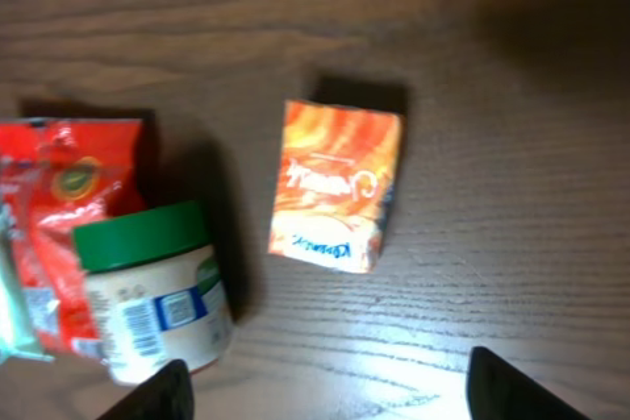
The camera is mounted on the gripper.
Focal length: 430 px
Q: Which direction, left or right, do you sweep the barcode at (137,314) to get it closer to the gripper, as the camera sees it?
a: left
b: right
A: b: right
Q: If a pan meant to centre the red snack bag at (67,186) went the wrong way, which edge of the view would the red snack bag at (67,186) drift toward, right or left?
a: right
b: left
A: b: left
Q: If you cropped inward from the right edge of this photo, which would be cut off first, the barcode at (137,314) or the orange tissue pack at (339,138)?
a: the orange tissue pack
b: the barcode
A: a: the orange tissue pack
Q: Starting a slow downward pan at the top of the picture, which would a viewer see before the other: the orange tissue pack at (339,138) or the jar at (153,278)?
a: the orange tissue pack
b: the jar
A: a: the orange tissue pack
Q: False or true: from the camera, it is false that the orange tissue pack at (339,138) is right of the jar at (153,278)?
a: false
b: true
A: a: false
